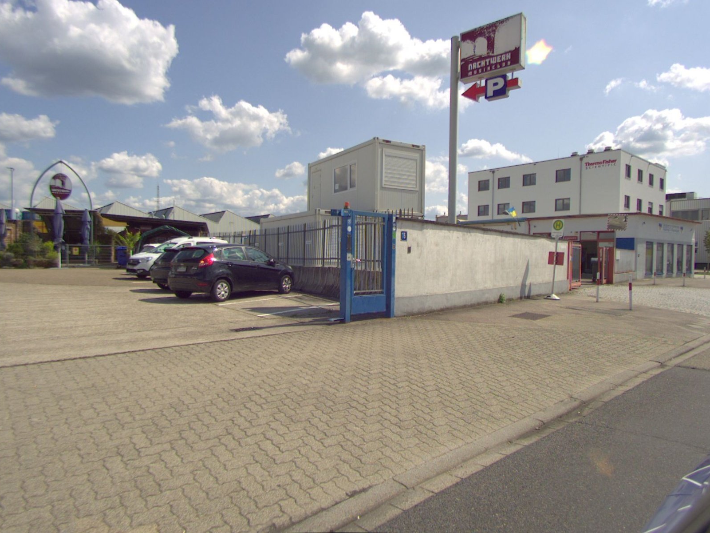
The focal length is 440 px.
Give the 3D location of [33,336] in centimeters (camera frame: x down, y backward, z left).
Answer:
(100, -645, 479)

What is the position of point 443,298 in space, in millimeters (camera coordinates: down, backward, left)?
(716, -10267, -2050)

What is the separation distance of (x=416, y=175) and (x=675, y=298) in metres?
10.9

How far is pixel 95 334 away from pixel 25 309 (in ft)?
12.0

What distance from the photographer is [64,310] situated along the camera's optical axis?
902 centimetres

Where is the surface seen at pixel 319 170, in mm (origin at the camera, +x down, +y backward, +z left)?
(-4351, -20636, 1668)

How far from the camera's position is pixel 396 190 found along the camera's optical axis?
56.1 ft

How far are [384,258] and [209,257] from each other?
15.4 feet

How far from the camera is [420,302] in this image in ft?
31.4

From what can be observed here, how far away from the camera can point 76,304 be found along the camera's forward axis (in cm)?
1008

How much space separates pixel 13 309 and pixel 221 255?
194 inches

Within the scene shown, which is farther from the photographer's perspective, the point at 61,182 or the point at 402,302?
the point at 61,182

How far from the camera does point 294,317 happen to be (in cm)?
885

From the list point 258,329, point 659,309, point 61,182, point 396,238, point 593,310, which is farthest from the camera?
point 61,182

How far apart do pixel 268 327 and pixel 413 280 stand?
335 cm

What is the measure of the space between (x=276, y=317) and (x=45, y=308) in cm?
511

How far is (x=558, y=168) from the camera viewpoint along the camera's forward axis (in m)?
57.0

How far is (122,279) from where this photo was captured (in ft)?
59.1

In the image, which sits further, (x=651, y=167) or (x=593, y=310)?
(x=651, y=167)

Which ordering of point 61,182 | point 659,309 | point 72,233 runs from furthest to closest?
point 72,233
point 61,182
point 659,309

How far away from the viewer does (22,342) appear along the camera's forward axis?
604cm

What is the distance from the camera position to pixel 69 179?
33451 millimetres

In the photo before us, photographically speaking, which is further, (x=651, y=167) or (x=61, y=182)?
(x=651, y=167)
